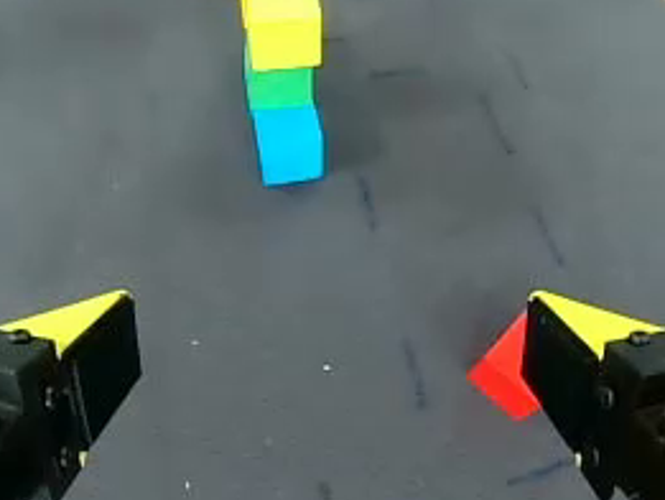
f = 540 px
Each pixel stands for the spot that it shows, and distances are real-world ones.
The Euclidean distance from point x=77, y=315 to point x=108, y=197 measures 0.188 meters.
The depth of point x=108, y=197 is 0.266 meters.
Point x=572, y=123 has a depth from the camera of 0.283 meters.
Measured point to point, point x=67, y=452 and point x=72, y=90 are 0.288 meters apart.
